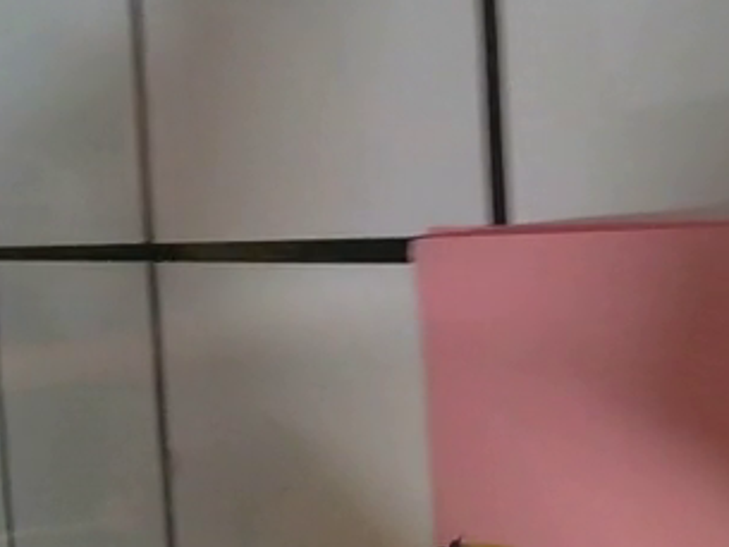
Prompt: How far is the spot at pixel x=703, y=364 from me, looking through this camera?
Response: It's roughly 10.4 centimeters from the lens.

Prompt: depth from camera for the spot at pixel x=405, y=139
Response: It's 13.8 centimeters away.

Prompt: I'd like to know which is nearer the camera: the spot at pixel x=96, y=321 or the spot at pixel x=519, y=235.
Response: Looks like the spot at pixel x=519, y=235.

Prompt: Work out how far the spot at pixel x=519, y=235 is from the spot at pixel x=493, y=488.
Response: About 3.6 centimeters, straight-line.

Prompt: Report the depth value at the spot at pixel x=577, y=323.
Response: It's roughly 11.7 centimeters from the lens.

Prompt: how far away is the spot at pixel x=615, y=421 from the camera in this shot
Response: Depth: 11.4 centimeters.

